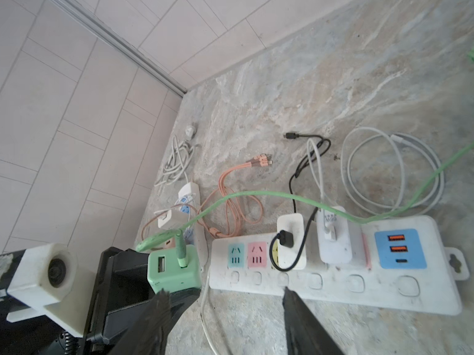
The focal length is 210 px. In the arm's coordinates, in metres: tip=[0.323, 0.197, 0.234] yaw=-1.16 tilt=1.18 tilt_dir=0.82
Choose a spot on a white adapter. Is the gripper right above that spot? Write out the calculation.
White adapter: at (341, 246)
Where the gripper would land: (359, 311)
Error right in the picture ≈ 0.020 m (as if seen from straight overhead; perspective puts the point's pixel left of the landing spot)
Error up in the picture ≈ 0.047 m
Picture right, in the arm's axes = (cos(yaw), sin(yaw)) = (cos(-1.16), sin(-1.16)) = (0.399, -0.917)
Picture up, in the arm's axes = (-sin(yaw), cos(yaw)) = (0.917, 0.399)
Move = error right × picture right + error up × picture up = 0.020 × (0.399, -0.917) + 0.047 × (0.917, 0.399) = (0.051, 0.000) m
Goal = tip + move = (0.323, 0.197) + (0.051, 0.000) = (0.374, 0.197) m
Length of the move = √(0.051² + 0.000²) = 0.051 m
Lined up (within 0.02 m)? 0.051 ≥ 0.02, so no
